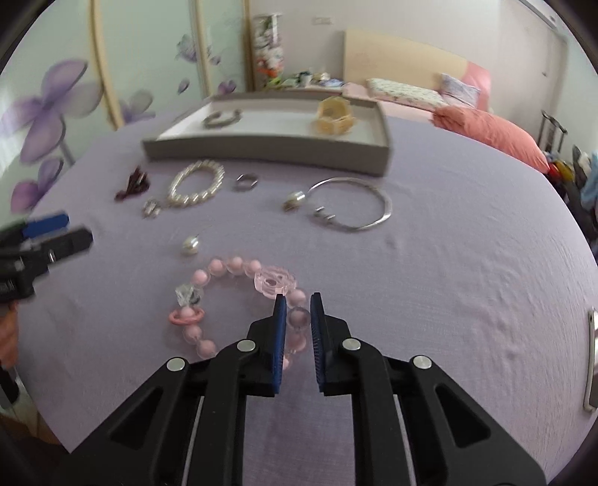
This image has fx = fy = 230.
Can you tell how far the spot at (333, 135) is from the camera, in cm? 27.9 cm.
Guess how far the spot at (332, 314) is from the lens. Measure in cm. The camera is 13.3 cm from the spot at (332, 314).
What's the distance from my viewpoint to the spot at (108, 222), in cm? The camera is 19.1 cm from the spot at (108, 222).
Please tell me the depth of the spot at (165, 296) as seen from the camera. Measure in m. Depth: 0.139 m.
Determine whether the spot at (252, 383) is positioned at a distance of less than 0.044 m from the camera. No
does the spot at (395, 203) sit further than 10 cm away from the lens Yes
